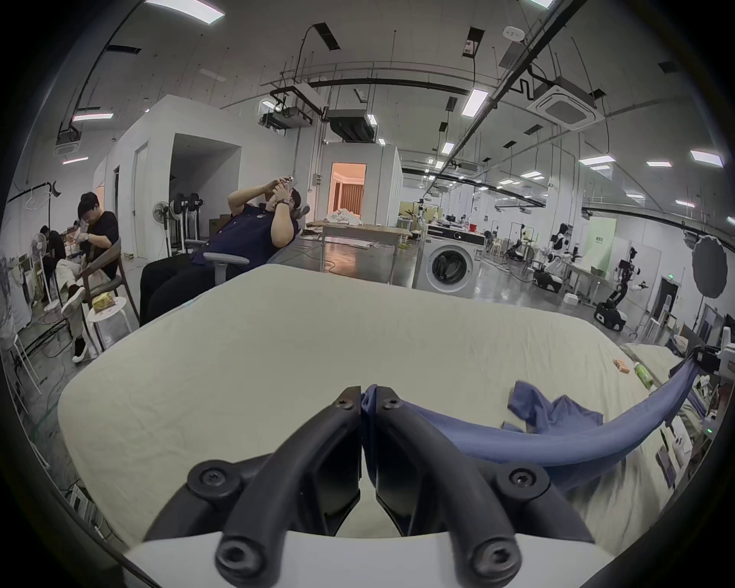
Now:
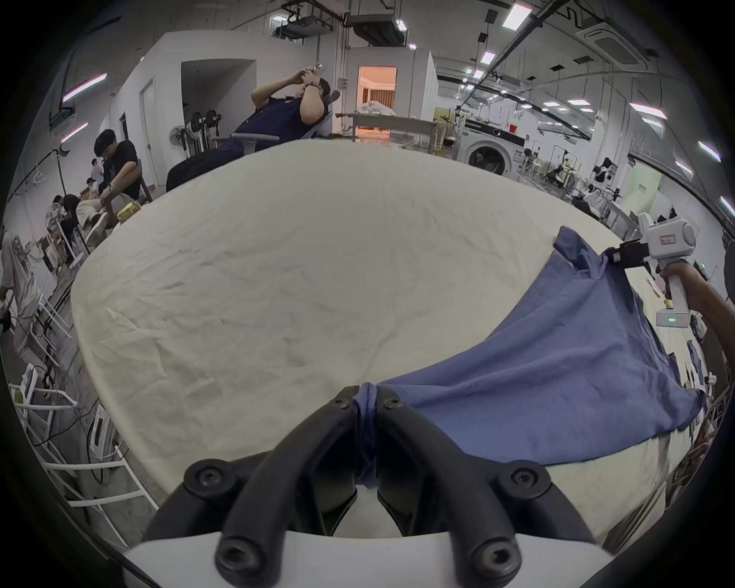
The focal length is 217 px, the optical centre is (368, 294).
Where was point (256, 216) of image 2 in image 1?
[228, 420]
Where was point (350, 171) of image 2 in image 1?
[312, 341]
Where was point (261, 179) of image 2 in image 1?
[228, 347]
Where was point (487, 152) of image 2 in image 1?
[450, 254]
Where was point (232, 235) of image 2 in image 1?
[211, 445]
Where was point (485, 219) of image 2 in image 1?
[439, 401]
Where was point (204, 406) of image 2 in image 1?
out of view
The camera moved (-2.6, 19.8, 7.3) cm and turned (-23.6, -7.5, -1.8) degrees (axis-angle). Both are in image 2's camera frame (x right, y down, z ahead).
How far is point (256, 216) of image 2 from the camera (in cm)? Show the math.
Same point in image 1: (228, 420)
Lens distortion: too large to triangulate
Depth by eye ≈ 30.0 cm
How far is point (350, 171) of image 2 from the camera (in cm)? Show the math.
Same point in image 1: (312, 341)
Lens distortion: too large to triangulate
Depth by eye ≈ 49.0 cm
